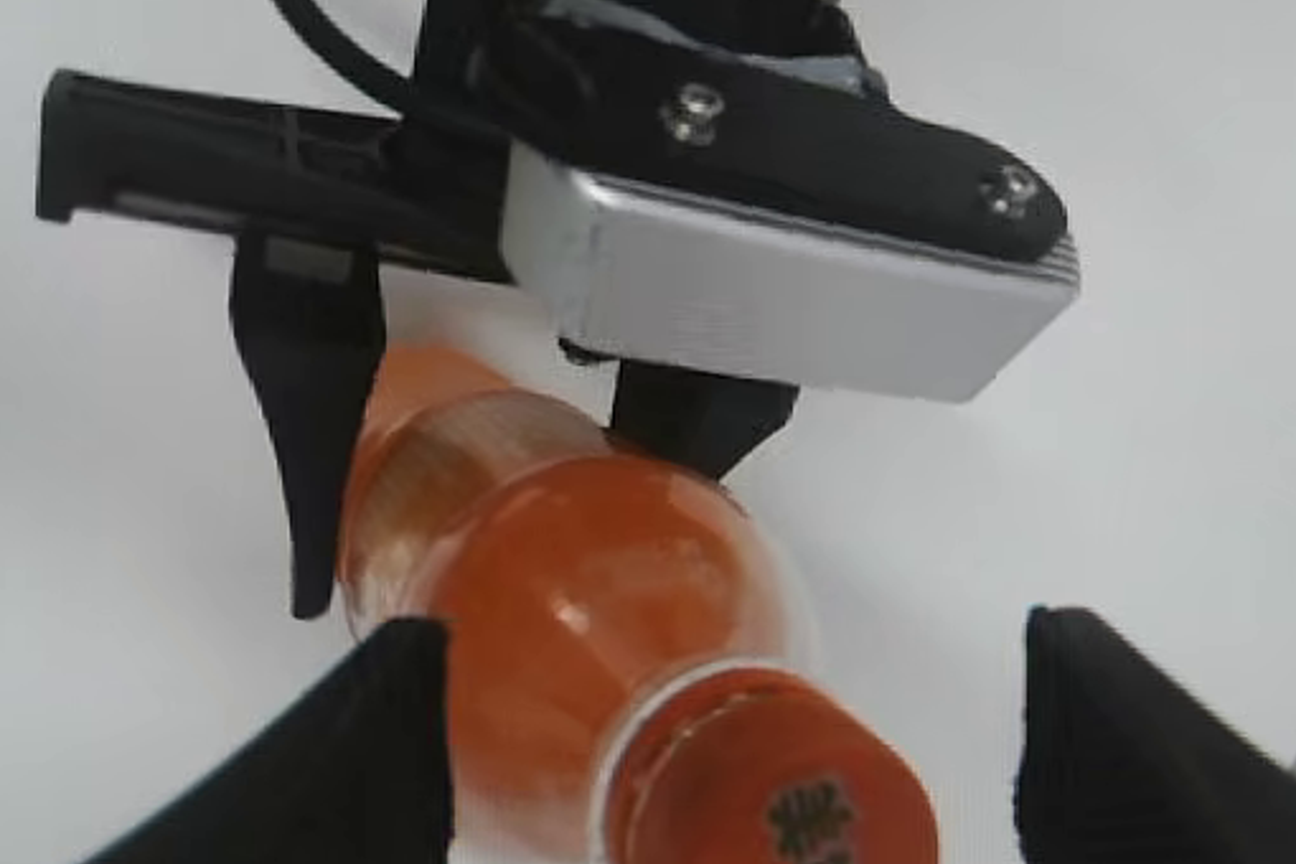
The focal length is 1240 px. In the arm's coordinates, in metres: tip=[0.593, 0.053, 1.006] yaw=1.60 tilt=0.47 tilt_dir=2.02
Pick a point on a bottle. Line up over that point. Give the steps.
Bottle: at (636, 735)
Spot straight below the gripper: (745, 715)
Error right in the image ≈ -0.009 m
Error up in the image ≈ -0.003 m
Image right, in the arm's axes = (cos(yaw), sin(yaw)) = (cos(1.60), sin(1.60)) = (-0.029, 1.000)
Image up, in the arm's axes = (-sin(yaw), cos(yaw)) = (-1.000, -0.029)
Move = error right × image right + error up × image up = -0.009 × (-0.029, 1.000) + (-0.003) × (-1.000, -0.029) = (0.003, -0.009) m
New position = tip + move = (0.593, 0.053) + (0.003, -0.009) = (0.596, 0.044) m
Distance to move = √(0.003² + (-0.009)²) = 0.009 m
Lined up already (within 0.02 m)? 0.009 < 0.02, so yes
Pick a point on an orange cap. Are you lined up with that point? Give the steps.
Orange cap: at (771, 837)
Spot straight below the gripper: (745, 715)
Error right in the image ≈ -0.003 m
Error up in the image ≈ -0.006 m
Image right, in the arm's axes = (cos(yaw), sin(yaw)) = (cos(1.60), sin(1.60)) = (-0.029, 1.000)
Image up, in the arm's axes = (-sin(yaw), cos(yaw)) = (-1.000, -0.029)
Move = error right × image right + error up × image up = -0.003 × (-0.029, 1.000) + (-0.006) × (-1.000, -0.029) = (0.006, -0.003) m
New position = tip + move = (0.593, 0.053) + (0.006, -0.003) = (0.599, 0.050) m
Distance to move = √(0.006² + (-0.003)²) = 0.007 m
Lined up (within 0.02 m)? 0.007 < 0.02, so yes
